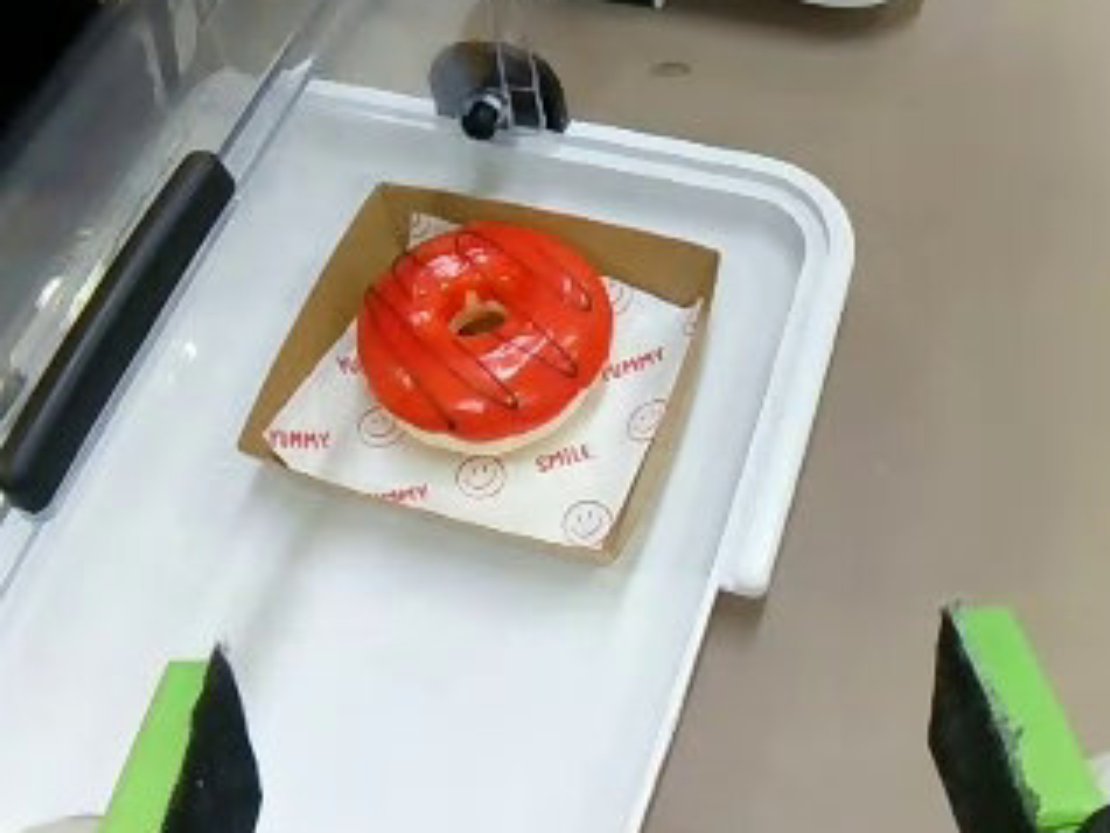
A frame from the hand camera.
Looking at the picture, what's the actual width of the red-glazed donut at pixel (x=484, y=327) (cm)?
It's about 9.1 centimetres across.
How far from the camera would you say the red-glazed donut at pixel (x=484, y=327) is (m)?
About 0.459 metres from the camera.
